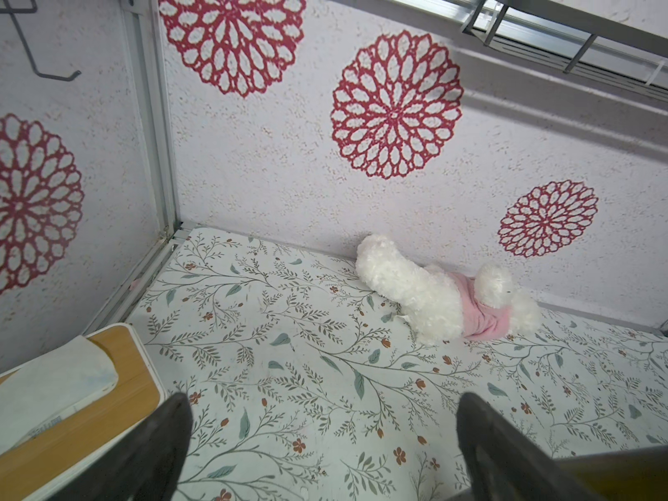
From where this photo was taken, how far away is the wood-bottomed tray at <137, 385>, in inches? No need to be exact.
about 11 inches
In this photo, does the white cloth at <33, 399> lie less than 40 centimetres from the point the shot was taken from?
yep
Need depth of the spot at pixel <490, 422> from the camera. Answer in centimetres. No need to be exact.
about 8 centimetres
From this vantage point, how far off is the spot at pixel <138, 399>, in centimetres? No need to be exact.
about 27 centimetres
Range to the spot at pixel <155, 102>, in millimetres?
about 427 millimetres
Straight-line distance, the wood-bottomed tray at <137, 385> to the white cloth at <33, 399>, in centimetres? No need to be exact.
about 8 centimetres
